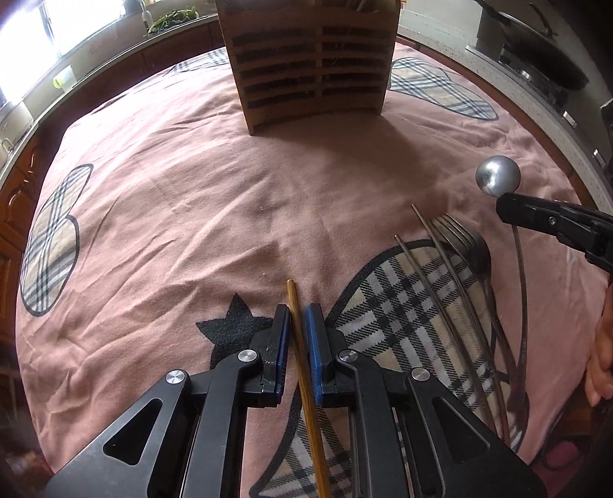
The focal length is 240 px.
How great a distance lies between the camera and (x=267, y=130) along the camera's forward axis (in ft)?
0.641

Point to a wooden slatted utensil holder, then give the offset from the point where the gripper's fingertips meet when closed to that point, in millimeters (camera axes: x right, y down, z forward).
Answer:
(312, 72), offset (15, -184, 26)

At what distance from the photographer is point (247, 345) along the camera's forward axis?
116mm

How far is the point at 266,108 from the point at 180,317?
177 mm

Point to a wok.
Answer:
(536,41)

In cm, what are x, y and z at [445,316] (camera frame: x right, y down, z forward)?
(9.1, 3.9, 11.8)

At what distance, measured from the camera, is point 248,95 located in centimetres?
16.2

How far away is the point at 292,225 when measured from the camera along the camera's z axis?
0.148m

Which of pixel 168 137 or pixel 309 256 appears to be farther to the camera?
pixel 168 137

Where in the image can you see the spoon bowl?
(497, 176)

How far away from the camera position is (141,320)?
0.396ft

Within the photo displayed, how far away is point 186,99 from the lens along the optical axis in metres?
0.244

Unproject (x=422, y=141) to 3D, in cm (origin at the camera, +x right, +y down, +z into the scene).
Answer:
(12.0, -10.4, 18.3)

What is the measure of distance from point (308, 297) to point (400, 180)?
112 millimetres

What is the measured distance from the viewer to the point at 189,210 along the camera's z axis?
158mm

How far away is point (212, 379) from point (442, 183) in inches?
7.81

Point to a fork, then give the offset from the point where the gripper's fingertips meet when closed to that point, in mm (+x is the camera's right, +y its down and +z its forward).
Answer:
(455,229), offset (112, -50, 7)

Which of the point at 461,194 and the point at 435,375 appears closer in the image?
the point at 435,375

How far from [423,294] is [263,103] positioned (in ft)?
0.625

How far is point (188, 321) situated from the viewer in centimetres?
12.1

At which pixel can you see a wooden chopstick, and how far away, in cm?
[302,352], 11.2 cm

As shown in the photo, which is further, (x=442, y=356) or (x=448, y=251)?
(x=448, y=251)
